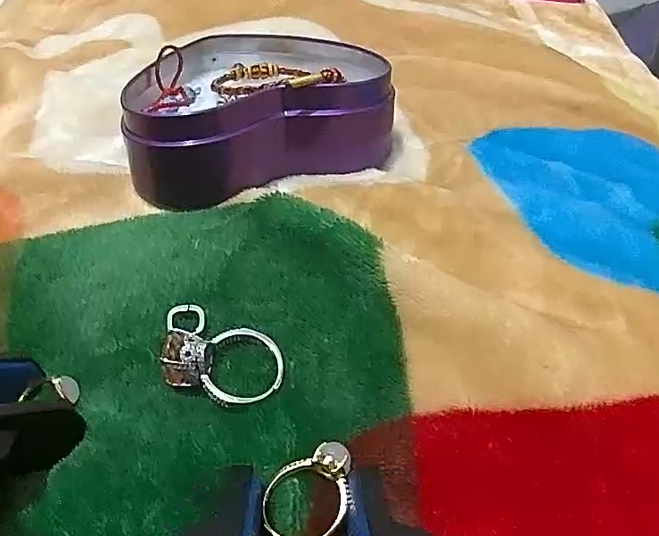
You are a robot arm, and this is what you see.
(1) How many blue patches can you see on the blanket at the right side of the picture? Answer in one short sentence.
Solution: There is one blue patch.
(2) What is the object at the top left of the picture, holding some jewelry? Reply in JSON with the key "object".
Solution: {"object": "open heart-shaped tin"}
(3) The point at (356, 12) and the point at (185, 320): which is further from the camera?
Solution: Given the point at (356, 12) and the point at (185, 320), the farther one from the lens is the point at (356, 12).
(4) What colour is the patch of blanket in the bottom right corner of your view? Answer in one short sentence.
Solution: The patch of blanket there is red.
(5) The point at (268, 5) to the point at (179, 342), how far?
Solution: Measured point to point, the point at (268, 5) and the point at (179, 342) are 241 millimetres apart.
